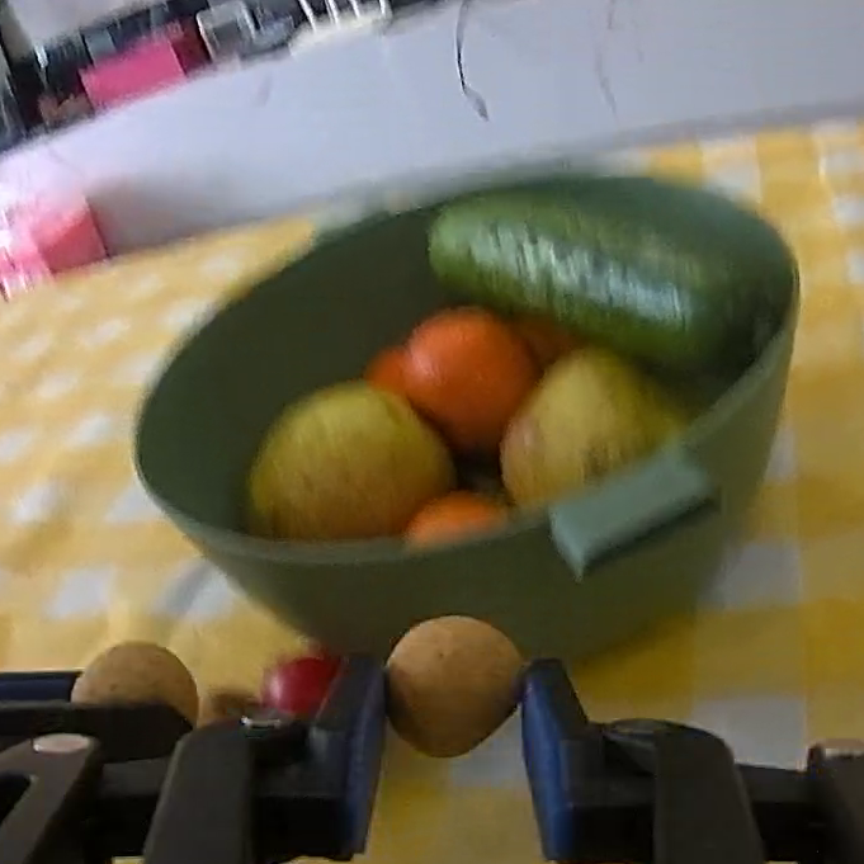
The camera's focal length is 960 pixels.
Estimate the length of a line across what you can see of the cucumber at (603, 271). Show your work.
Actual span ~ 3.6 cm
Edge pixels: (581, 335), (624, 215)
Span in the image = sqrt((624 - 581)**2 + (335 - 215)**2) = 127 px
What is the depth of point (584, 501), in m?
0.186
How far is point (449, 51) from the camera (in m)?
1.603
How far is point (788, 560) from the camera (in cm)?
26.3
